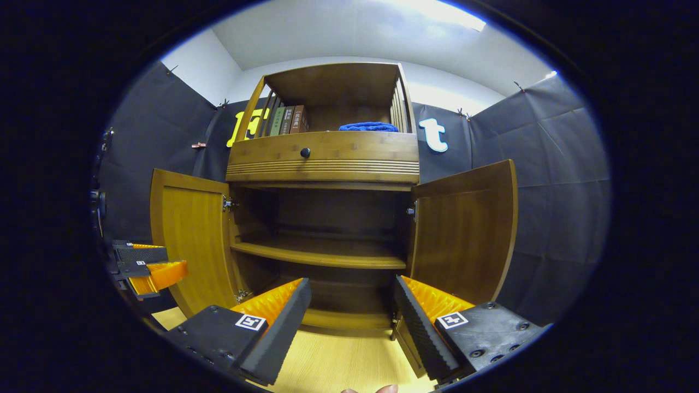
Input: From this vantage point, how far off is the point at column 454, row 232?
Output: 23.6 cm
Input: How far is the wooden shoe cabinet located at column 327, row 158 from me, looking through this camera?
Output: 41.8 cm
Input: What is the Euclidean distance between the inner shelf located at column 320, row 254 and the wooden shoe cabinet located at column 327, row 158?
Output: 30.5 cm
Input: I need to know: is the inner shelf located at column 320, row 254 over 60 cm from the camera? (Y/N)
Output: N
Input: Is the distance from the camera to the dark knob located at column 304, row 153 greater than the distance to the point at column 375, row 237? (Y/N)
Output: N
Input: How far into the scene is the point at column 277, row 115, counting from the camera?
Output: 66.5 cm
